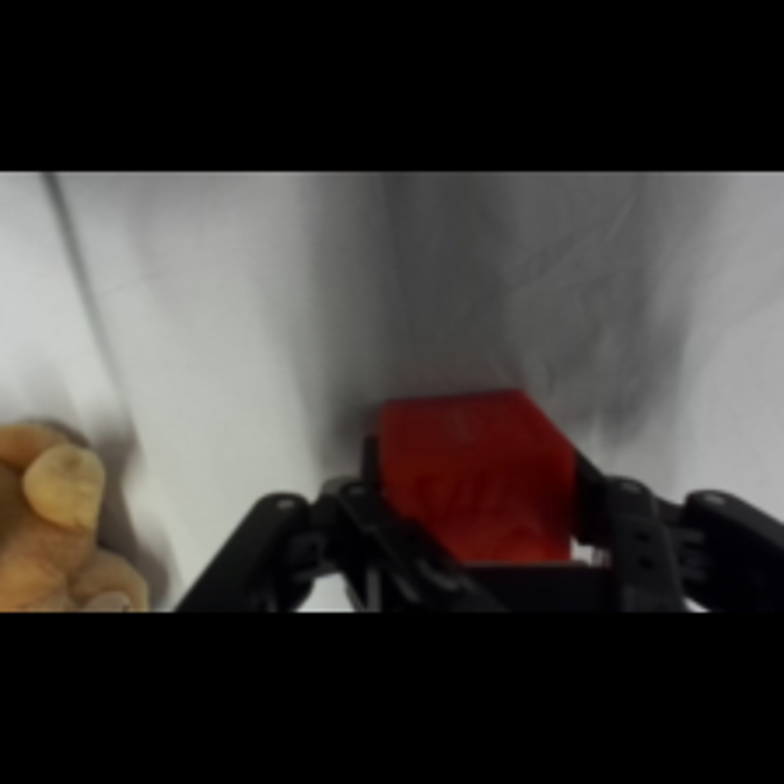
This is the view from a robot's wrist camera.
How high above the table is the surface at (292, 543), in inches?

3

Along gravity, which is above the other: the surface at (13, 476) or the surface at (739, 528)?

surface at (739, 528)

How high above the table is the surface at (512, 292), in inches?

0

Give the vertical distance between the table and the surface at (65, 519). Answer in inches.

1

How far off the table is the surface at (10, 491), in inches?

1

